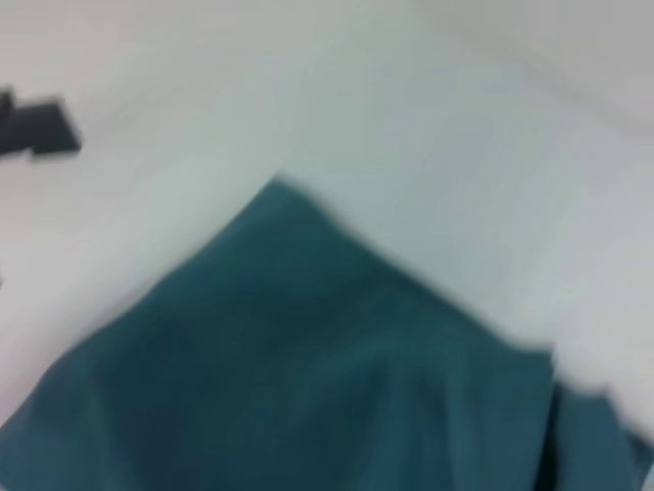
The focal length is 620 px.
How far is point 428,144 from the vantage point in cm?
40.8

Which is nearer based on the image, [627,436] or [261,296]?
[627,436]

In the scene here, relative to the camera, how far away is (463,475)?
30.2 centimetres

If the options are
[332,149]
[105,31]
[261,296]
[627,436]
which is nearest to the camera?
[627,436]

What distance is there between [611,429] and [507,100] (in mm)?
219

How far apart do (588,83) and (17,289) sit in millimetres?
390

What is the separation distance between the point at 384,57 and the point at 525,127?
116 mm

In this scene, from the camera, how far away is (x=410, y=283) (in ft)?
1.17

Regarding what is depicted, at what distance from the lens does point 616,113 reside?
402 millimetres

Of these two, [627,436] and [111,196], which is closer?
[627,436]

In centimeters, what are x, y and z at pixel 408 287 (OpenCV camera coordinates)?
(4.3, 2.3, 35.6)

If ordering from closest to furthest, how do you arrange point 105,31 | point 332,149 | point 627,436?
1. point 627,436
2. point 332,149
3. point 105,31

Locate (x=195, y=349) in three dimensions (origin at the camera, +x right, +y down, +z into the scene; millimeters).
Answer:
(-77, 57, 349)

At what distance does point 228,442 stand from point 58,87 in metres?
0.31

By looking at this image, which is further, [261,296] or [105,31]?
[105,31]

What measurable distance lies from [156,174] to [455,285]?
0.703 feet

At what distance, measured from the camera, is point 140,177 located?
423mm

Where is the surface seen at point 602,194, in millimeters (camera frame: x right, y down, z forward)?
(161, -32, 374)

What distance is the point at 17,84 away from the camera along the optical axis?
48.3 cm

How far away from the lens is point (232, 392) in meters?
0.33

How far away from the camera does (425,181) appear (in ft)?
1.29

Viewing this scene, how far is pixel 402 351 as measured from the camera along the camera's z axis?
33.5cm

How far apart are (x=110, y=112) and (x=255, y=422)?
0.26 meters
